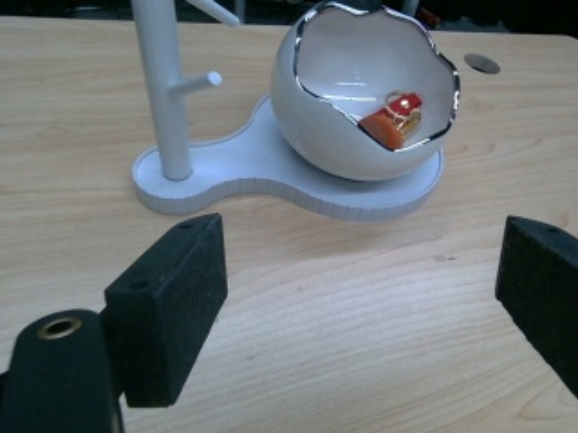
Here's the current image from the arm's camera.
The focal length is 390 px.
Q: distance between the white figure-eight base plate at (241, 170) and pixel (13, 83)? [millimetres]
~213 mm
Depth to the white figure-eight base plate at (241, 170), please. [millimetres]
~292 mm
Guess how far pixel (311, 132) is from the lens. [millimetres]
~249 mm
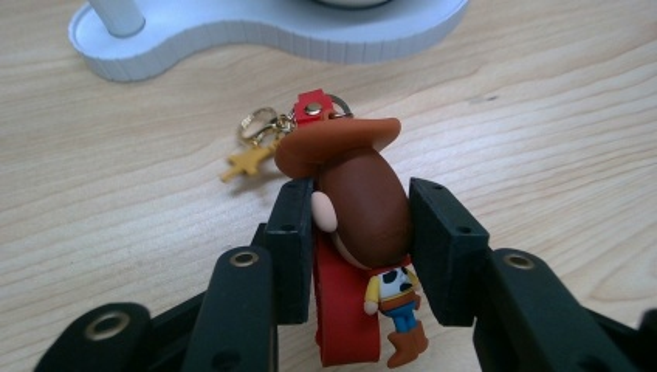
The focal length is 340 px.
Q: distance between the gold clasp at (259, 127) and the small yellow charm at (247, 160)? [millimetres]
~23 mm
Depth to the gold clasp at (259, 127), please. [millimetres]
~173 mm
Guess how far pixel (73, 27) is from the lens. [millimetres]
~182 mm
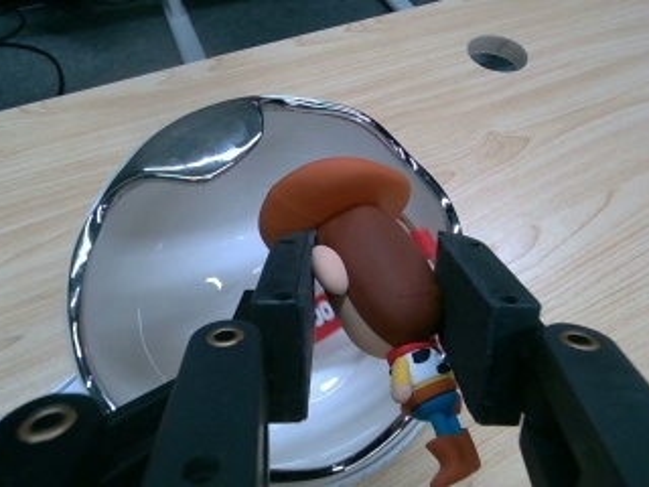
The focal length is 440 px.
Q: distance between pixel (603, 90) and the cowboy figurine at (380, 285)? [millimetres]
~342 mm
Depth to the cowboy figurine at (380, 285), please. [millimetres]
~95 mm
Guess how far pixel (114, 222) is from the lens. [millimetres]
~128 mm
